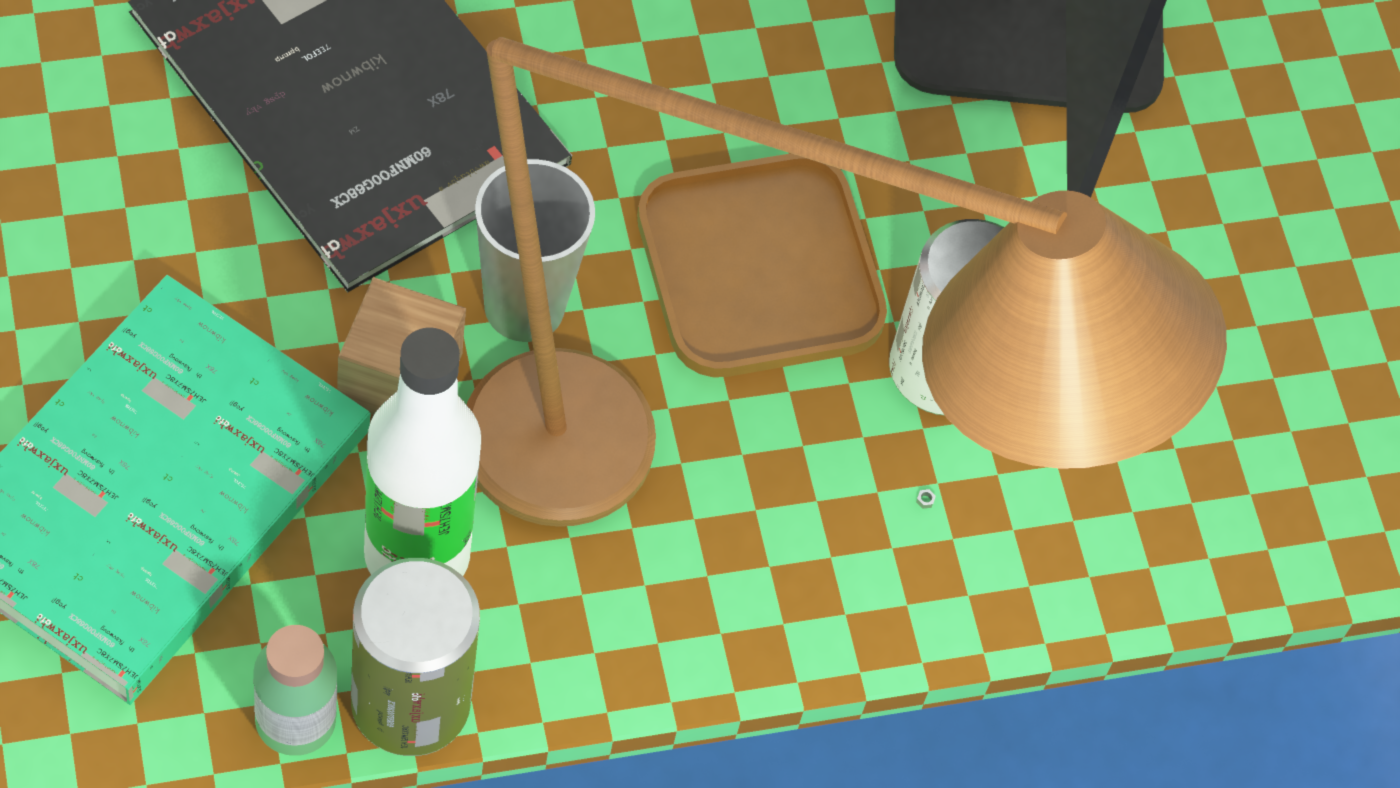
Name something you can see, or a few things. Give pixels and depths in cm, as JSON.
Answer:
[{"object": "bottle", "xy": [422, 461], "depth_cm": 176.5}, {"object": "can", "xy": [413, 656], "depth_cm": 175.0}]

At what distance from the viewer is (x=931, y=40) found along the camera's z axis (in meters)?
2.105

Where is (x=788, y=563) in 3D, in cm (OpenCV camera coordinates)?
(5.1, 9.7, 193.4)

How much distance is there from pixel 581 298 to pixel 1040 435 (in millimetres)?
506

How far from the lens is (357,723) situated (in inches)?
72.89

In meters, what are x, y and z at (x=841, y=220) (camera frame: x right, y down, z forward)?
(0.086, -0.105, 2.044)

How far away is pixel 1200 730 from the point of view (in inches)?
102.59

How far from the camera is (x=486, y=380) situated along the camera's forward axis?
1.951 m

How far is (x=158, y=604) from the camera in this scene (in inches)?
73.13

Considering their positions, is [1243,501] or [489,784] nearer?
[1243,501]

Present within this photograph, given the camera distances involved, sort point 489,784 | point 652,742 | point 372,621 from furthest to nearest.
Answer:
point 489,784
point 652,742
point 372,621

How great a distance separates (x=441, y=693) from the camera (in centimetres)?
178.3

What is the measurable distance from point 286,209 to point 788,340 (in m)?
0.309

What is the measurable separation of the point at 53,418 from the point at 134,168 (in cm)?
18.6

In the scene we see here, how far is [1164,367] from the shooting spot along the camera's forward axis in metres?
1.552

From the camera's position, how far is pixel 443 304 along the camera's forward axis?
1927 millimetres

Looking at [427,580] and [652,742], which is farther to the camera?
[652,742]

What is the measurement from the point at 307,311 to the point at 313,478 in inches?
4.81
